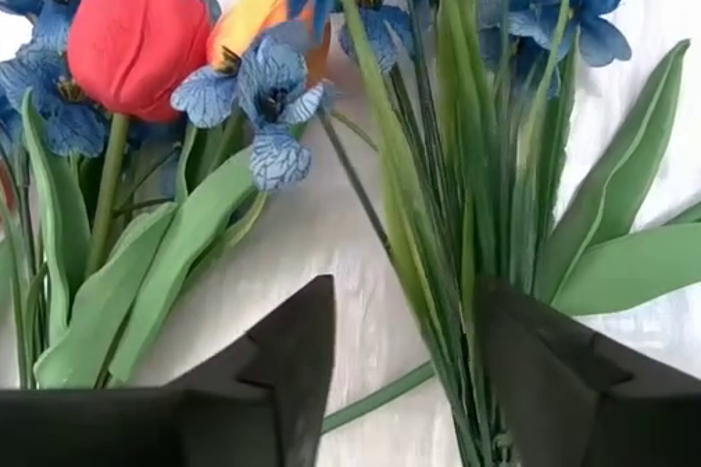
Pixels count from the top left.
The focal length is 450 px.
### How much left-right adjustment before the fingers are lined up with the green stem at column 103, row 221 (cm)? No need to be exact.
left: 9 cm

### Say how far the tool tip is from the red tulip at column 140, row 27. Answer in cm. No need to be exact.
10 cm

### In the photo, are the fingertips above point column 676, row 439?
yes

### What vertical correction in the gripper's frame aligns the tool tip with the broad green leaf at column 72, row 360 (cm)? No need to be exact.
down: 3 cm

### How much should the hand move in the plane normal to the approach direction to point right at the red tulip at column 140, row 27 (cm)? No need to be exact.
left: 7 cm, up: 6 cm

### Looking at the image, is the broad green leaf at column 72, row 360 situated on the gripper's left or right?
left

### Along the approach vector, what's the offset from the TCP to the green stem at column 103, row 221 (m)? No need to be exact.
0.03 m

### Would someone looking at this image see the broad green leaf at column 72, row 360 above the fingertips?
no

